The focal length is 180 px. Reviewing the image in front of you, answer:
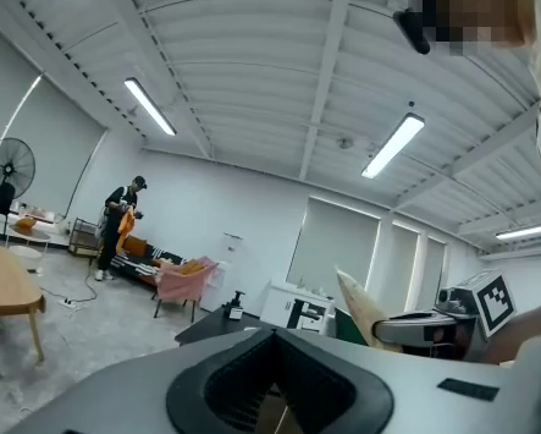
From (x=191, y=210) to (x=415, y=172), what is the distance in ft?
13.106

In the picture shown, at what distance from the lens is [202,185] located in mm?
3701

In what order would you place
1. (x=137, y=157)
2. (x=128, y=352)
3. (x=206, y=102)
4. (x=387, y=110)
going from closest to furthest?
(x=128, y=352) → (x=387, y=110) → (x=206, y=102) → (x=137, y=157)

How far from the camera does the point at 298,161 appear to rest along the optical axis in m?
3.241

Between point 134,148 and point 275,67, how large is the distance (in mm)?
3861

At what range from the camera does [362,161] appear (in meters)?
2.611

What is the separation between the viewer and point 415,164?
7.045ft

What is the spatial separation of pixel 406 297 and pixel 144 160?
21.736 ft

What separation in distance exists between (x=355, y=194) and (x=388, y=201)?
69.3 cm

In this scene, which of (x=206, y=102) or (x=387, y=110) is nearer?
(x=387, y=110)

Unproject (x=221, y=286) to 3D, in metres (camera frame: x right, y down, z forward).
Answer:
(-0.798, 1.119, 2.789)

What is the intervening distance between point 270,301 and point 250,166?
2.464 metres

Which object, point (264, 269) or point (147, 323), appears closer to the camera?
point (147, 323)

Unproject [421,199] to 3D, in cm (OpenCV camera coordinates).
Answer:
(276.9, -37.3, 281.2)

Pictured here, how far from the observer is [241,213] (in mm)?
3514

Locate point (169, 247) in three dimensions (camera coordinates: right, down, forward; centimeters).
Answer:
(-203.8, 58.3, 339.5)

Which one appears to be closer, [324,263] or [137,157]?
[324,263]

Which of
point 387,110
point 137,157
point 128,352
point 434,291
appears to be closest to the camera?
point 128,352

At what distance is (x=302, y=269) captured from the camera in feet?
10.621

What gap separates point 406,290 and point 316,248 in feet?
6.998

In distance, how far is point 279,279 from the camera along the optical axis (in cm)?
317.2

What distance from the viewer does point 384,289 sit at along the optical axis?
3.106 m

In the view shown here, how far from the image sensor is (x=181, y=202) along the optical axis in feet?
11.895
